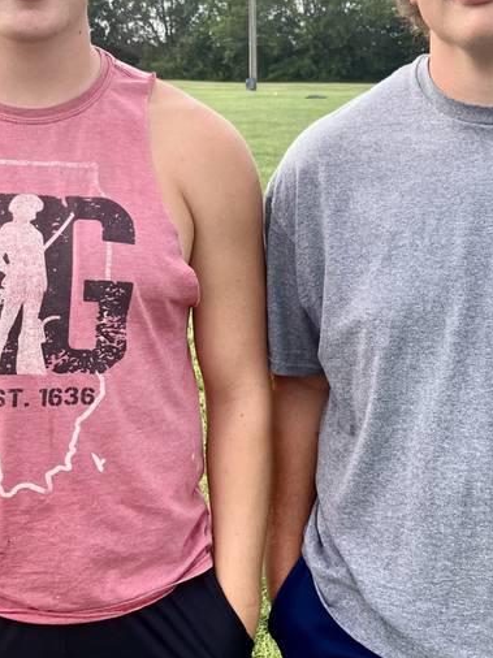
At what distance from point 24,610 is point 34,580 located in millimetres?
57

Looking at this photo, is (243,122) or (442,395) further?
(243,122)

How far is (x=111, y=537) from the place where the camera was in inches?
63.0

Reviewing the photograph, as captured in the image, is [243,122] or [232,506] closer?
[232,506]

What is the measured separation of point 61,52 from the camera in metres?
1.60

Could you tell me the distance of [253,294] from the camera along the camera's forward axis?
1.75 metres

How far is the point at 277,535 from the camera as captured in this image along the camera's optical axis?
6.14 feet

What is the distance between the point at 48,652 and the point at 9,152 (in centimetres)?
78

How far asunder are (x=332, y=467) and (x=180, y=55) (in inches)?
2215

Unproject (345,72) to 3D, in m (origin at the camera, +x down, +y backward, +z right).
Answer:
(-13.07, -52.02, 5.03)

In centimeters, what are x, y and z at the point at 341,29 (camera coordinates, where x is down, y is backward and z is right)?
(-1555, -5307, 493)

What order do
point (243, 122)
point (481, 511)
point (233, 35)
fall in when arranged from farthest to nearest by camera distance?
1. point (233, 35)
2. point (243, 122)
3. point (481, 511)

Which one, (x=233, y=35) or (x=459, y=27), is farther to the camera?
(x=233, y=35)

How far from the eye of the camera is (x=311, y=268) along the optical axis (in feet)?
5.63

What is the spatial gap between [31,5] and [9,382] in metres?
0.57

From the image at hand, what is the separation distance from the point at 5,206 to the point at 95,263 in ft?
0.52

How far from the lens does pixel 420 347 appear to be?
156 centimetres

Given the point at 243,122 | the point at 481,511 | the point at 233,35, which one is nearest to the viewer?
the point at 481,511

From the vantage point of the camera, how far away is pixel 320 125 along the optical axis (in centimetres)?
176

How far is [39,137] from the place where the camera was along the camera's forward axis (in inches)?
62.0

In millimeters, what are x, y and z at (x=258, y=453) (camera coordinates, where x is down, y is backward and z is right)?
(215, -1769, 20)

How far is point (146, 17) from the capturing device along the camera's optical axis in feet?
195

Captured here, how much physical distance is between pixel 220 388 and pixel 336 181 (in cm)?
41
